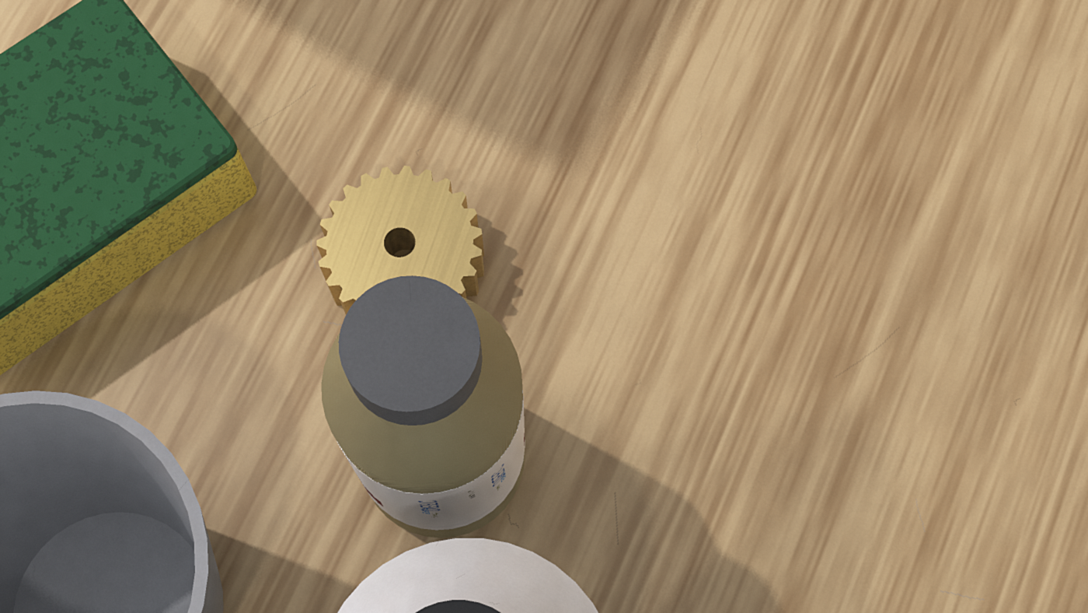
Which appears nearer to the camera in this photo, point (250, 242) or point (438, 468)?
point (438, 468)

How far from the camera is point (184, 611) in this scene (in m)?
0.404

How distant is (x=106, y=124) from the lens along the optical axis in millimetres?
411

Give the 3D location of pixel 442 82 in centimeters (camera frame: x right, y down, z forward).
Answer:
(-3.2, -7.0, 45.7)

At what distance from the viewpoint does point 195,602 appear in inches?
12.97

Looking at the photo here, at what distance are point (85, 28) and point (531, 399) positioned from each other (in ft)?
0.549

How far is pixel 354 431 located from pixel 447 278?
95mm

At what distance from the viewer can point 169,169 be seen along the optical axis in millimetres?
407

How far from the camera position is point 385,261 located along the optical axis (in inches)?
16.50

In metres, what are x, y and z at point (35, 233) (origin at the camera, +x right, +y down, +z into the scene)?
(-0.140, -0.020, 0.402)

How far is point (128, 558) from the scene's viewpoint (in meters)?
0.408

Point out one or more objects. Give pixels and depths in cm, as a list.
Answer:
- gear (396, 227): 42.2 cm

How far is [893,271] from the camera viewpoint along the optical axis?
43.9 cm

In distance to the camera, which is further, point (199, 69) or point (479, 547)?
point (199, 69)

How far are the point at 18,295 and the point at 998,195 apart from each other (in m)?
0.288

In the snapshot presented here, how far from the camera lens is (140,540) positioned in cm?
41.0

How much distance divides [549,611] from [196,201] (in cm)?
18.1

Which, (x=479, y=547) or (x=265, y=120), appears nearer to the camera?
(x=479, y=547)
